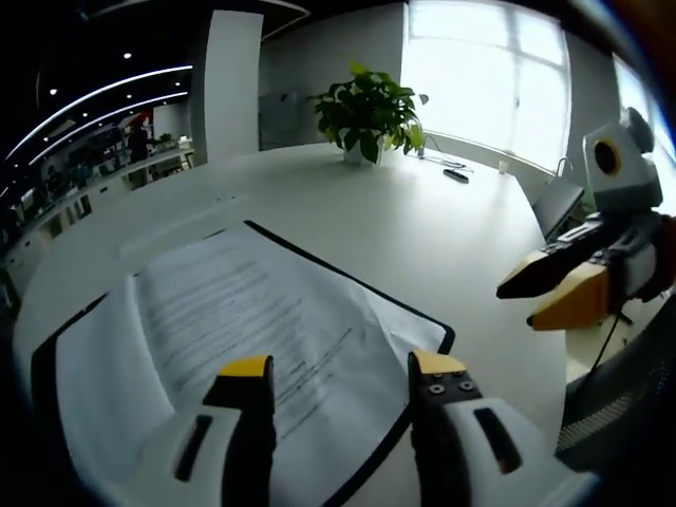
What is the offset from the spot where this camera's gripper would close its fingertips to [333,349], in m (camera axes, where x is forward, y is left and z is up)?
(0.031, 0.009, -0.009)

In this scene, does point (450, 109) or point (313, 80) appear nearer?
point (450, 109)

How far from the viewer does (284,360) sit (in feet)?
0.446

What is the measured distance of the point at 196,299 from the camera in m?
0.173

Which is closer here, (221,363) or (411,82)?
(221,363)

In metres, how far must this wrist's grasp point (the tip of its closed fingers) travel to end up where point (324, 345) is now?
0.037

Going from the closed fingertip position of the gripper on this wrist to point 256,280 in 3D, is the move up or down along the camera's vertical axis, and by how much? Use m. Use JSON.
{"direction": "up", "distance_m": 0.032}

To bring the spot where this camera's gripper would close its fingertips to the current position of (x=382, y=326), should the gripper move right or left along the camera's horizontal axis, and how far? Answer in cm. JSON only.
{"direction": "right", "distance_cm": 2.9}

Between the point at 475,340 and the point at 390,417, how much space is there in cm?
10.9

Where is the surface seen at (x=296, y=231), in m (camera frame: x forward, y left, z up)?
(0.305, 0.062, 0.030)

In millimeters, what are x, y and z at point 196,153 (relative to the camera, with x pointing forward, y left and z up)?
(2222, 1857, 1291)

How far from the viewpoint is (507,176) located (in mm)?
1081

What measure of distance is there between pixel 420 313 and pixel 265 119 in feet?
11.995

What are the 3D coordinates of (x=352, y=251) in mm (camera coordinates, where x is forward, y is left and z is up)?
(269, -14, 2)

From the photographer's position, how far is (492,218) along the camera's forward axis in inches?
16.09

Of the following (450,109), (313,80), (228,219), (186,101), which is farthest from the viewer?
(186,101)

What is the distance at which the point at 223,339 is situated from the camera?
14.3 centimetres

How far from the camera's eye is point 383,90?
56.3 cm

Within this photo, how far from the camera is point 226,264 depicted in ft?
0.731

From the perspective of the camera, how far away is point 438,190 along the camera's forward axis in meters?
0.529

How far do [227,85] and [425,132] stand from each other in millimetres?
2301

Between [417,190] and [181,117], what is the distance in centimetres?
696.4

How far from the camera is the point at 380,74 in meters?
0.583

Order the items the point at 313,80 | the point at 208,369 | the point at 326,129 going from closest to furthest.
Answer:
the point at 208,369 < the point at 326,129 < the point at 313,80

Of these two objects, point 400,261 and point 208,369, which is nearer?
point 208,369

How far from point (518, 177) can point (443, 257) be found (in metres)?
2.083

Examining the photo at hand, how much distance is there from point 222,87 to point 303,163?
90.22 inches
